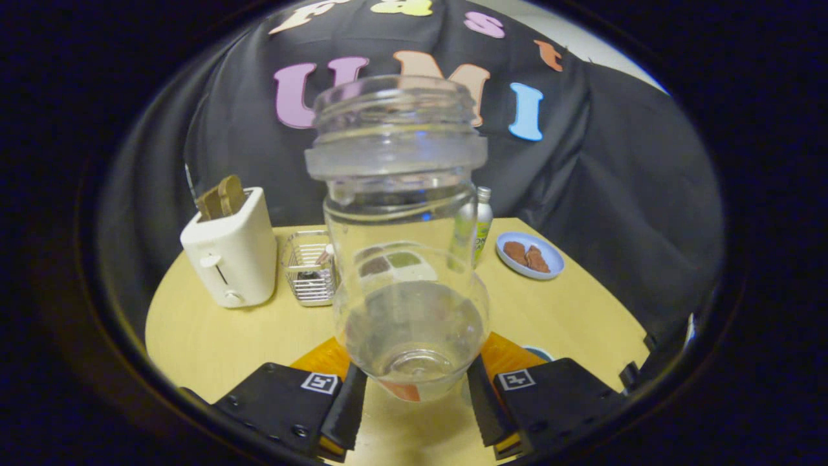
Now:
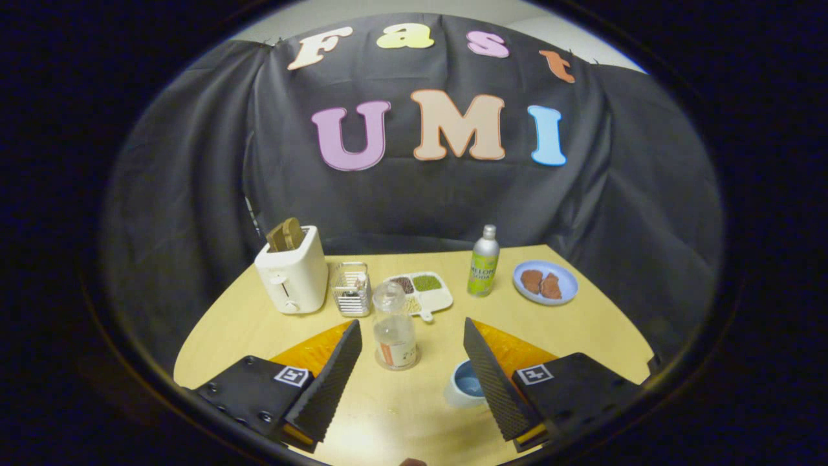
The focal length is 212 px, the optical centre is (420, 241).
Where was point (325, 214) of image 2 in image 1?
[275, 179]
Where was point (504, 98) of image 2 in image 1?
[490, 71]
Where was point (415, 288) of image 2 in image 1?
[391, 265]
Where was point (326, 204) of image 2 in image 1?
[278, 167]
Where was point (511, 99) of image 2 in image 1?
[497, 73]
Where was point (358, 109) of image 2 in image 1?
[330, 64]
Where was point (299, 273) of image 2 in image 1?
[237, 249]
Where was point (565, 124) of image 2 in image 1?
[546, 104]
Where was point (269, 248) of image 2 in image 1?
[200, 217]
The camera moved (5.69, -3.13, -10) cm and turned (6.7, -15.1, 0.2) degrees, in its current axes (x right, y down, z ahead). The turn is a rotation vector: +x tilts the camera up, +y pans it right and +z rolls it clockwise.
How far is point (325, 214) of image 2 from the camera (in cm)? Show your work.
In image 1: (275, 179)
Lens distortion: too large to triangulate
Depth by eye ≈ 72.6 cm
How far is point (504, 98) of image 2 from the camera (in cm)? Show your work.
In image 1: (490, 71)
Lens distortion: too large to triangulate
Depth by eye ≈ 57.8 cm
